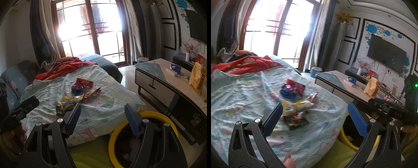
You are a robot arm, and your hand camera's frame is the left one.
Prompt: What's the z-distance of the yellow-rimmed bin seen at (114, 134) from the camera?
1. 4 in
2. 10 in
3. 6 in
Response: 2

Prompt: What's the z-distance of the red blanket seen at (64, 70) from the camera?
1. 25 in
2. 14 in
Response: 1

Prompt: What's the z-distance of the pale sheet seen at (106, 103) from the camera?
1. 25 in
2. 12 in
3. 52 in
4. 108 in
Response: 2

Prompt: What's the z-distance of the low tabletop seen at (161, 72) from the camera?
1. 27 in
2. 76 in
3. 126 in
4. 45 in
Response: 1

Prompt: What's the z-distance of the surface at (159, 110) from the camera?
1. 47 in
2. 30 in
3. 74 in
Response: 2

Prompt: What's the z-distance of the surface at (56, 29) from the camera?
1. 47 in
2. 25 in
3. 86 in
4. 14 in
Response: 1

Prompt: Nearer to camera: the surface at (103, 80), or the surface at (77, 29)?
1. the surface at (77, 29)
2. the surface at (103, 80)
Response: 2

